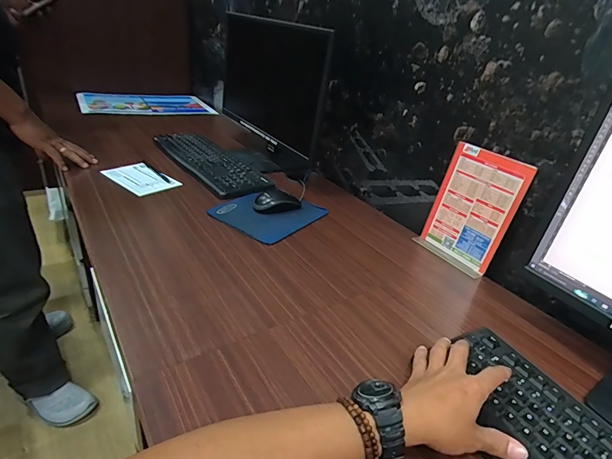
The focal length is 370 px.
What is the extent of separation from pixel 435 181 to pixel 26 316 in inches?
43.69

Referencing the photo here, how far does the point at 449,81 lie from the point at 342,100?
12.33 inches

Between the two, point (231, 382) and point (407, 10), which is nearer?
point (231, 382)

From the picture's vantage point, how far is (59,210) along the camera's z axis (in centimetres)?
186.4

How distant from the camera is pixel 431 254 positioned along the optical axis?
773 millimetres

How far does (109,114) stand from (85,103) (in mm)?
130

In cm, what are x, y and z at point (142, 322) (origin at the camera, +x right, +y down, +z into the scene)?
(-21.0, 12.0, 47.1)

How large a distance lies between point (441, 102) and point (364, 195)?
0.995ft

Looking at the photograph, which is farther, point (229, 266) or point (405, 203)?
point (405, 203)

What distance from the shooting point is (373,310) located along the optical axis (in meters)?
0.56

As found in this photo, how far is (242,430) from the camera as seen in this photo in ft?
0.97

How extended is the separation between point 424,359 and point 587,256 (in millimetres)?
262

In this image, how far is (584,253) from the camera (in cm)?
48.6

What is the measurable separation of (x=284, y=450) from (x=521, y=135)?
1.966 feet

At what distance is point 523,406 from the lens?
416 millimetres

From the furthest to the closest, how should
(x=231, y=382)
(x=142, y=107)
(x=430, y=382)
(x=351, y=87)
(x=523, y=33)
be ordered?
(x=142, y=107) > (x=351, y=87) > (x=523, y=33) > (x=231, y=382) > (x=430, y=382)

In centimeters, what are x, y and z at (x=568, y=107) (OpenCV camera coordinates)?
(39.7, -18.4, 55.4)

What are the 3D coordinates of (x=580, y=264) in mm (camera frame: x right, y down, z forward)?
(367, 47, 491)

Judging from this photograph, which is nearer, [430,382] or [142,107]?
[430,382]

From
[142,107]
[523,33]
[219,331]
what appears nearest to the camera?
[219,331]

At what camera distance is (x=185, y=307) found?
0.52 metres

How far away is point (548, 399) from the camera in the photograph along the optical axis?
0.43 metres

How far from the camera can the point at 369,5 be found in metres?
0.83
